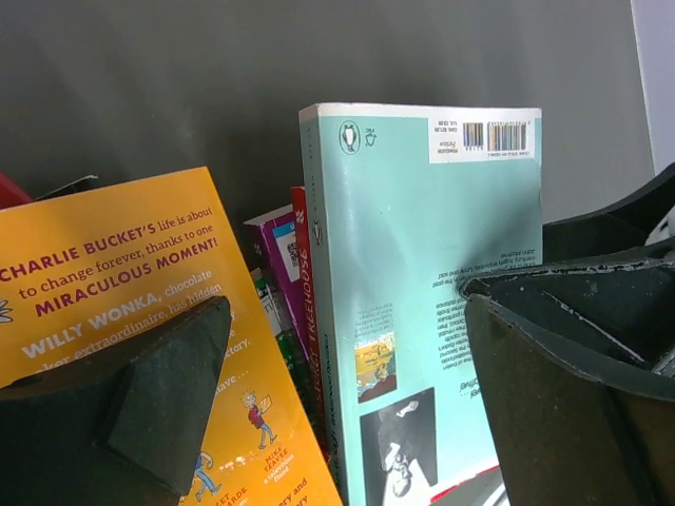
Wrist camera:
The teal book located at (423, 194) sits 0.068 m from the gripper's fingertips.
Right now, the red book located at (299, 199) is 0.062 m from the gripper tips.
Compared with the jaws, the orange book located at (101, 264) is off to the left.
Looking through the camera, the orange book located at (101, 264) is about 0.126 m away.
